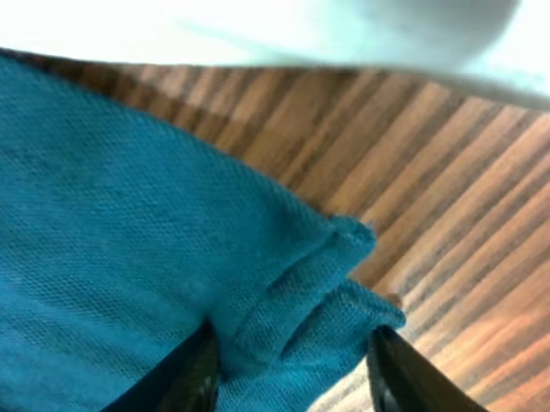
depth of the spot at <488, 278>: 8.7 cm
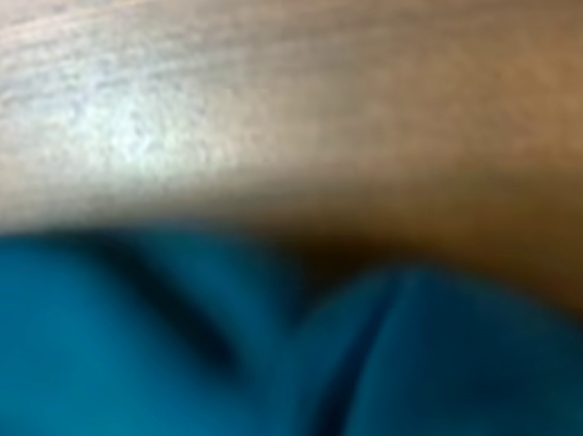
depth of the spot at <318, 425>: 28.1 cm
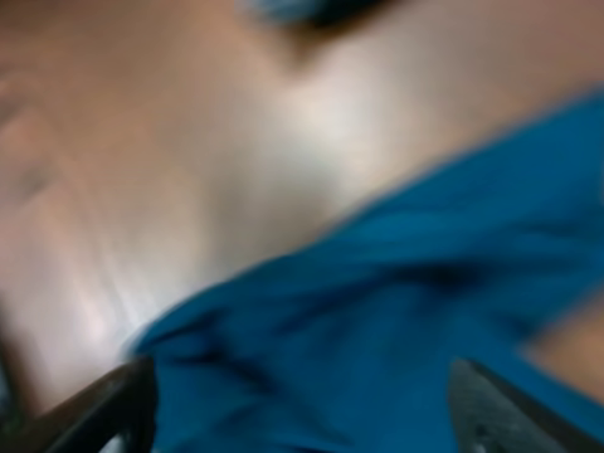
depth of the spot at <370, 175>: 33.5 cm
